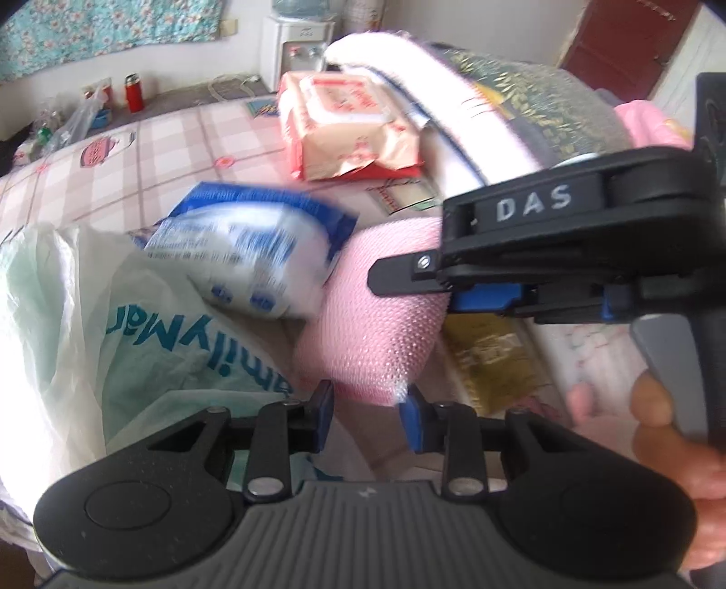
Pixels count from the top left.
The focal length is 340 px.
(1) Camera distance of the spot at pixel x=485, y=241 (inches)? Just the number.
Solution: 3.2
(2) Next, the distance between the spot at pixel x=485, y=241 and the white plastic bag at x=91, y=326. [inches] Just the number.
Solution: 5.2
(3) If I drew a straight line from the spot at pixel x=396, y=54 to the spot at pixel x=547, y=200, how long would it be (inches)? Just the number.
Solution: 15.6
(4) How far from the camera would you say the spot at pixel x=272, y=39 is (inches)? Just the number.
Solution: 42.8
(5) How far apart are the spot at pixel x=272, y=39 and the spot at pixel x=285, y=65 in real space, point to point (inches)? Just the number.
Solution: 5.9
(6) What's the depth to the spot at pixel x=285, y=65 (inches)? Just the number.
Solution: 46.5
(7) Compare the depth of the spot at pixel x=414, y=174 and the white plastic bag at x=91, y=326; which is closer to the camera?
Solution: white plastic bag at x=91, y=326
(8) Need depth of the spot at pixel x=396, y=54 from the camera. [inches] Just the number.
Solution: 13.1
